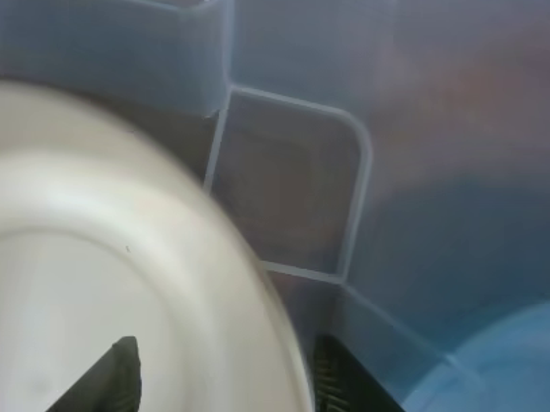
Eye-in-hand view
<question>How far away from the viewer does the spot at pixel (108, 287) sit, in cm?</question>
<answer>Roughly 18.2 centimeters.</answer>
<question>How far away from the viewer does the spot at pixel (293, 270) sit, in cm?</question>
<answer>Roughly 20.8 centimeters.</answer>
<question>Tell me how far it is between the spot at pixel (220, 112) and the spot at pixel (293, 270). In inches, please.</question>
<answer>Roughly 3.2 inches.</answer>
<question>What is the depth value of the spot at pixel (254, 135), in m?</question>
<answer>Roughly 0.202 meters.</answer>
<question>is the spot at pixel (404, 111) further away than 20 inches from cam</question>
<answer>No.</answer>
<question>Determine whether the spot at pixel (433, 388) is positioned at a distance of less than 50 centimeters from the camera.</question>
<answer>Yes.</answer>
